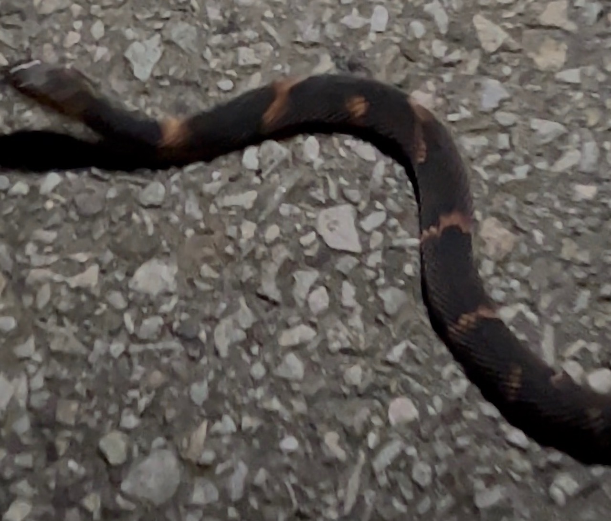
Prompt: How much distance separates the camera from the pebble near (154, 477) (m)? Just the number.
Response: 0.322

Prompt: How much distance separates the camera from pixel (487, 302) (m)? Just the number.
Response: 0.337

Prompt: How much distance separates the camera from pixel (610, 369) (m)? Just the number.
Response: 0.335

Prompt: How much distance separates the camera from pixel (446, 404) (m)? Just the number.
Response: 0.332

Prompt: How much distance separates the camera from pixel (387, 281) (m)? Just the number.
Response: 0.348

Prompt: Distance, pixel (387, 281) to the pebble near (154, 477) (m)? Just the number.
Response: 0.081

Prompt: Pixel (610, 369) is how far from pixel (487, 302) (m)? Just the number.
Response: 0.036

